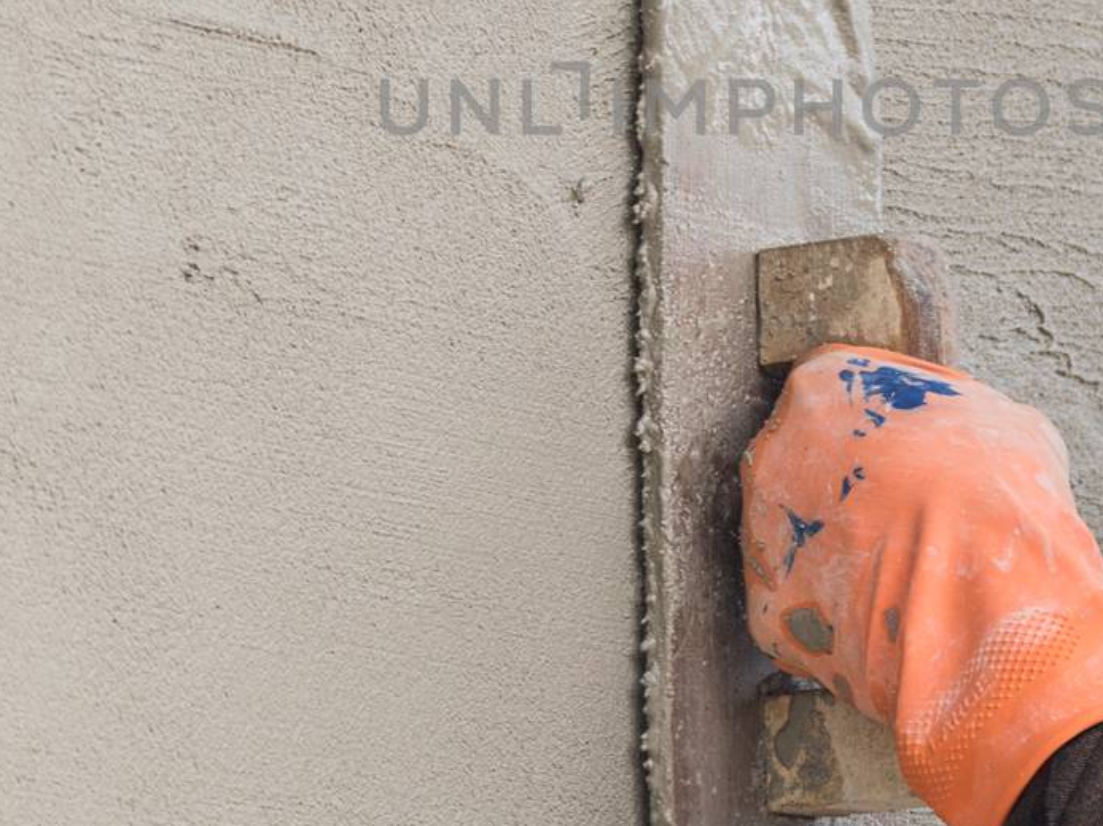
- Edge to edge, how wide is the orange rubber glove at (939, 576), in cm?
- 12.6 cm
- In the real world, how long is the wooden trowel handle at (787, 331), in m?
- 0.166 m
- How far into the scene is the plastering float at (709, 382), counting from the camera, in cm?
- 110.3 cm
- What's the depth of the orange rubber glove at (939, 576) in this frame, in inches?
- 39.6 in
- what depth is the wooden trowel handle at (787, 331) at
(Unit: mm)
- 1100 mm
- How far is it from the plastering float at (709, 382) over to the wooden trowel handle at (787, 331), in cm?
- 2.8 cm
